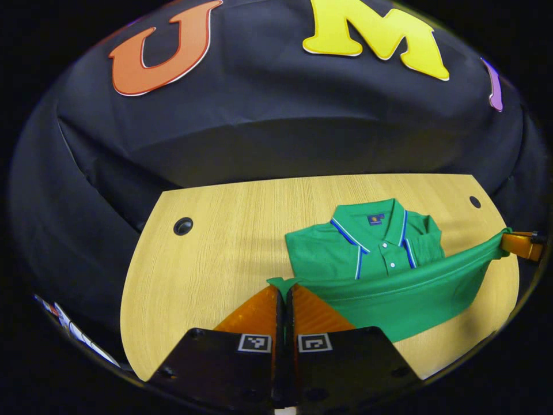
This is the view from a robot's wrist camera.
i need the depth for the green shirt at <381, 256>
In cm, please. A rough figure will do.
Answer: 28 cm
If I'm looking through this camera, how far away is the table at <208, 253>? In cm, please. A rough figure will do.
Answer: 35 cm
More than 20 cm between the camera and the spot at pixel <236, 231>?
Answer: yes
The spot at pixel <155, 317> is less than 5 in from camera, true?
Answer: no
